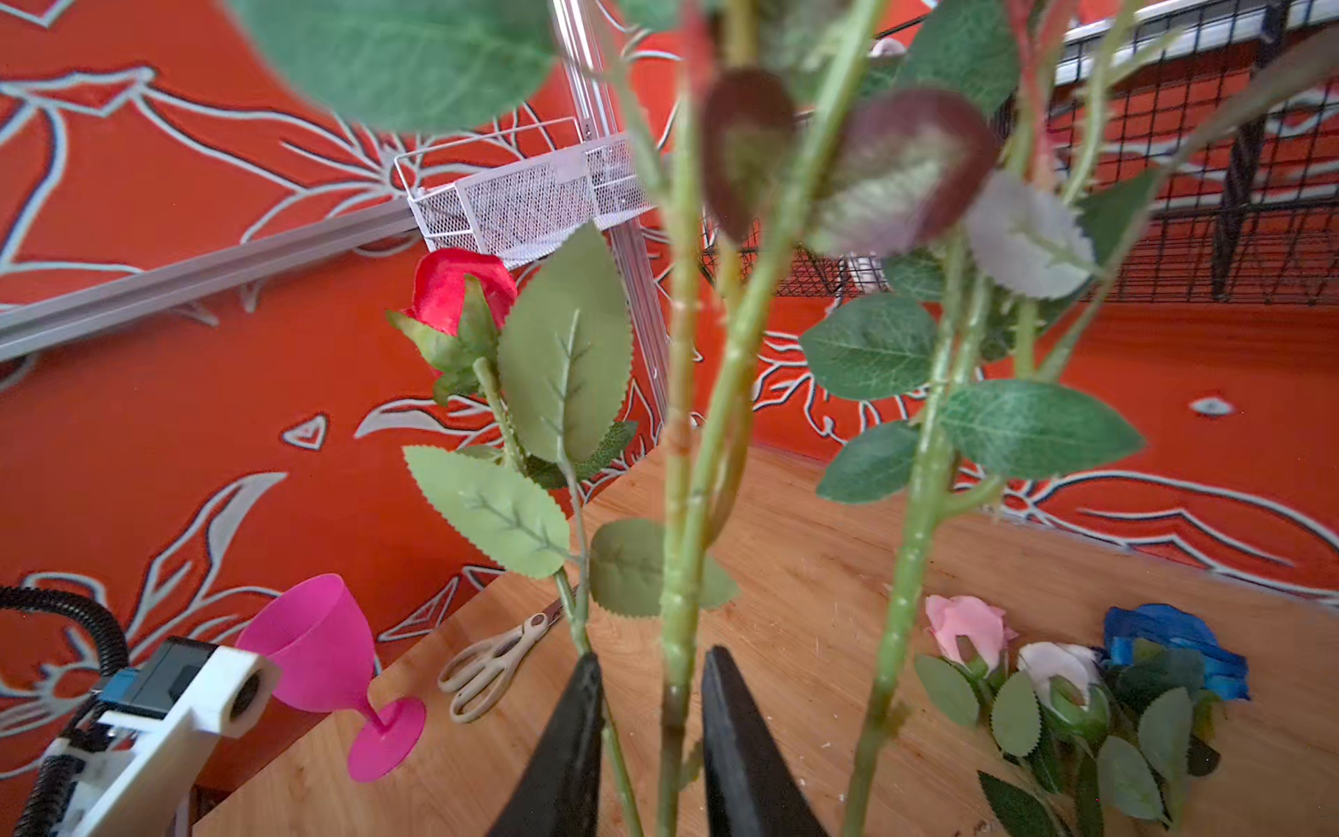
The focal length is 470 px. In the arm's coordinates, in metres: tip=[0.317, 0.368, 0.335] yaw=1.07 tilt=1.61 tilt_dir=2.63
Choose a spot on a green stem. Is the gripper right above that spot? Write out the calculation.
Green stem: at (677, 508)
Going straight down, the gripper lands at: (656, 691)
Offset right in the picture ≈ 0.015 m
Offset up in the picture ≈ 0.002 m
Picture right, in the arm's axes = (cos(yaw), sin(yaw)) = (cos(1.07), sin(1.07)) = (0.480, 0.877)
Picture up, in the arm's axes = (-sin(yaw), cos(yaw)) = (-0.877, 0.480)
Move = offset right * picture right + offset up * picture up = 0.015 * (0.480, 0.877) + 0.002 * (-0.877, 0.480) = (0.005, 0.014) m
Goal = tip + move = (0.317, 0.368) + (0.005, 0.014) = (0.322, 0.382) m
Length of the move = sqrt(0.005^2 + 0.014^2) = 0.015 m
Lined up (within 0.02 m)? 0.015 < 0.02, so yes
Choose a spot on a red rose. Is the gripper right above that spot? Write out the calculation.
Red rose: at (461, 287)
Going straight down, the gripper lands at: (656, 691)
Offset right in the picture ≈ -0.069 m
Offset up in the picture ≈ 0.148 m
Picture right, in the arm's axes = (cos(yaw), sin(yaw)) = (cos(1.07), sin(1.07)) = (0.480, 0.877)
Picture up, in the arm's axes = (-sin(yaw), cos(yaw)) = (-0.877, 0.480)
Move = offset right * picture right + offset up * picture up = -0.069 * (0.480, 0.877) + 0.148 * (-0.877, 0.480) = (-0.163, 0.011) m
Goal = tip + move = (0.317, 0.368) + (-0.163, 0.011) = (0.154, 0.379) m
Length of the move = sqrt((-0.163)^2 + 0.011^2) = 0.163 m
Lined up (within 0.02 m)? 0.163 >= 0.02, so no
